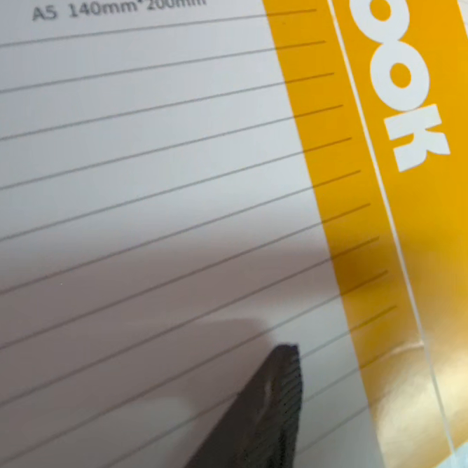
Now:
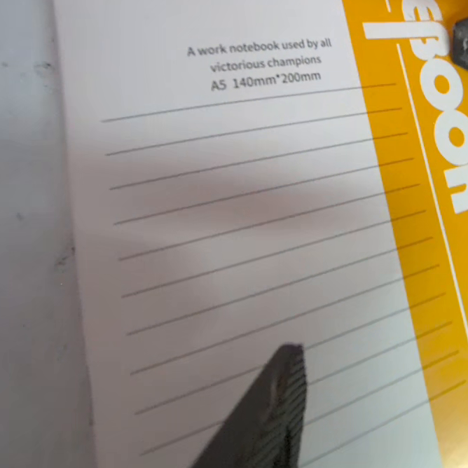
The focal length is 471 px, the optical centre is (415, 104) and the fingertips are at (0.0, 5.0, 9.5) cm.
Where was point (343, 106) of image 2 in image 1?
[241, 40]
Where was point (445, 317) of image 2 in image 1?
[388, 300]
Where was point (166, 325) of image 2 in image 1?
out of view
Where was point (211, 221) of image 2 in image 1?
[43, 205]
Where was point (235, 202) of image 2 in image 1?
[81, 176]
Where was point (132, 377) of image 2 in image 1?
out of view
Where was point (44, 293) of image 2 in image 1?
out of view
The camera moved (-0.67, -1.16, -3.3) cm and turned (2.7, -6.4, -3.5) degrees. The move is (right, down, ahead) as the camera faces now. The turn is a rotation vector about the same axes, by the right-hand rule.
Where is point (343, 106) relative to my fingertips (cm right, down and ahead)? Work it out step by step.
Same point in image 1: (241, 40)
Lens distortion: small, but non-square pixels can throw off triangulation
Depth ≈ 16.5 cm
Right of the camera = (x - centre x) · depth / focal length = (343 - 415) · 16.5 / 471 = -2.5 cm
Down from the camera = (y - centre y) · depth / focal length = (106 - 104) · 16.5 / 471 = 0.1 cm
From the fingertips = (right, down, depth) - fingertips = (-2.5, 0.1, 16.5) - (0.0, 5.0, 9.5) = (-2.5, -4.9, 7.0) cm
If I closed now, would that point be between the fingertips? no
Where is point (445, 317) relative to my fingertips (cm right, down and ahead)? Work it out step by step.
Same point in image 1: (388, 300)
Lens distortion: small
With the camera's turn undone = (388, 300) rotated by (-2.7, 6.4, 3.5) degrees = (428, 326)
Shift in x = 428 - 445 = -17 px
Pixels from centre = 428 - 415 = 13 px
Depth = (focal length · move right - pixels from centre · move ahead) / shift = (471 · (-0.67) - 13 · (-3.3)) / (-17) = (-315.57 - (-42.9)) / (-17) = -272.67 / (-17) = 16.0 cm
Right of the camera ≈ 1.0 cm
Down from the camera ≈ 6.8 cm
From the fingertips = (right, down, depth) - fingertips = (1.0, 6.8, 16.0) - (0.0, 5.0, 9.5) = (1.0, 1.8, 6.5) cm
If I closed now, would that point be between the fingertips? no
